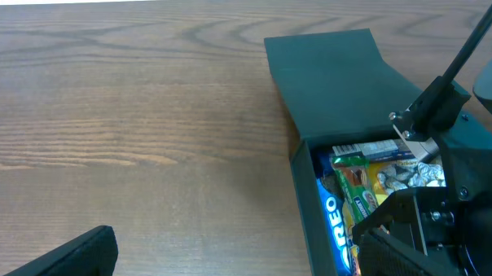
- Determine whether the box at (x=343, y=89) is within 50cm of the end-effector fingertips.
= yes
